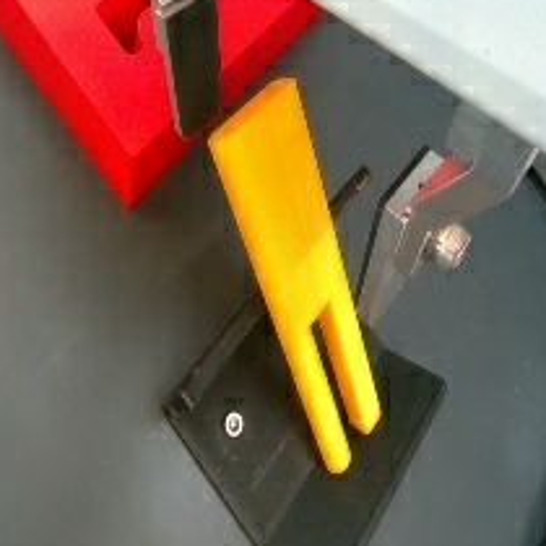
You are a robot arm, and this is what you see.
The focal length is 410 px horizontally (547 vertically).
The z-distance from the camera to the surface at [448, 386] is 282 millimetres.
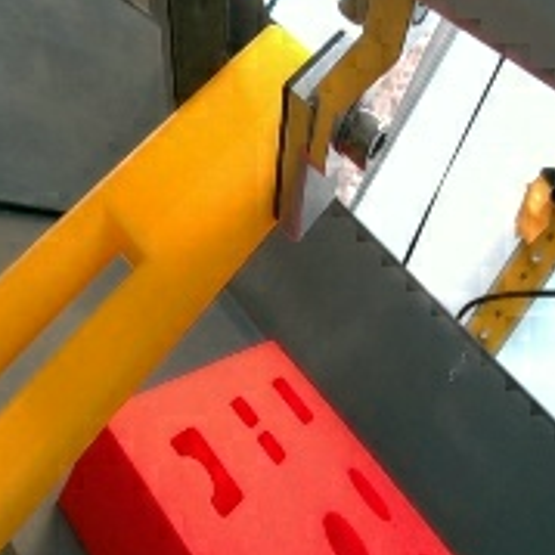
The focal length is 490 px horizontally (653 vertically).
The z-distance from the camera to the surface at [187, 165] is 125 millimetres.
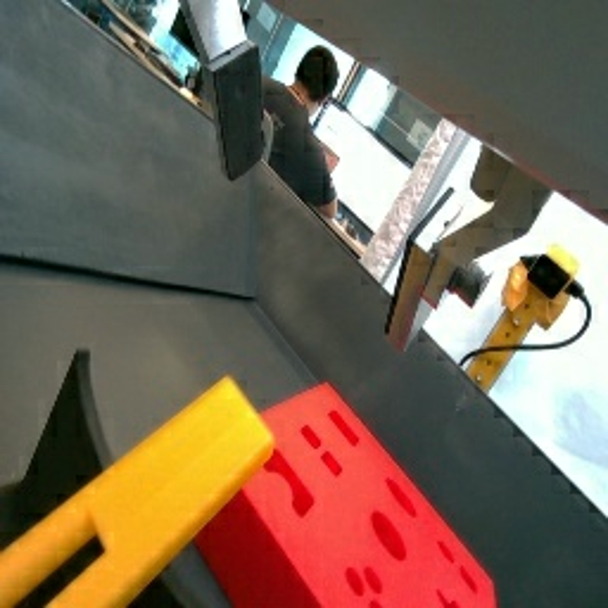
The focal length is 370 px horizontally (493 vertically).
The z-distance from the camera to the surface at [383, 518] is 320 millimetres.
